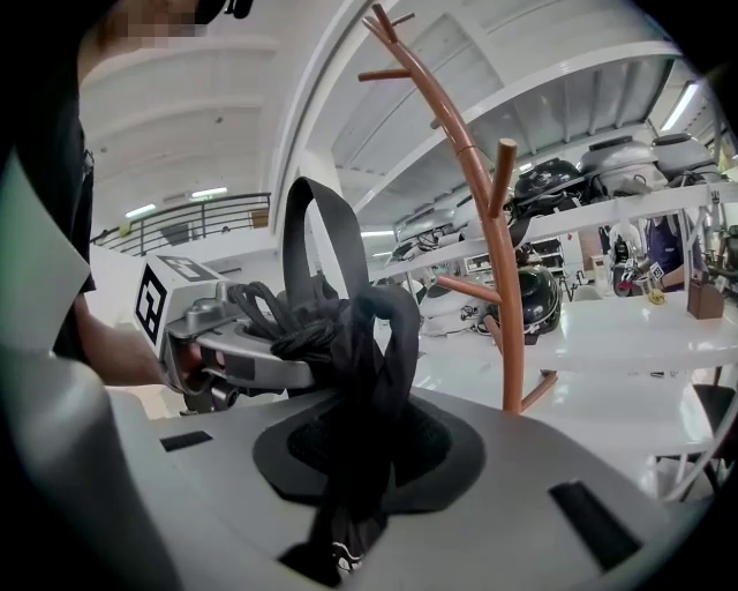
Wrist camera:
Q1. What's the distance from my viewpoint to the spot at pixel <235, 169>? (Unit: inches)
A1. 116.5 in.

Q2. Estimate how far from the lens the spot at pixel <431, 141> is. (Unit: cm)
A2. 53.6 cm.

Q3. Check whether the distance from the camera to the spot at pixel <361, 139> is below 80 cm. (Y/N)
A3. N.

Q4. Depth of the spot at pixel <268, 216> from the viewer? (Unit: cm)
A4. 328.8 cm.

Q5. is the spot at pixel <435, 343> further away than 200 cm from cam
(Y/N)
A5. N.

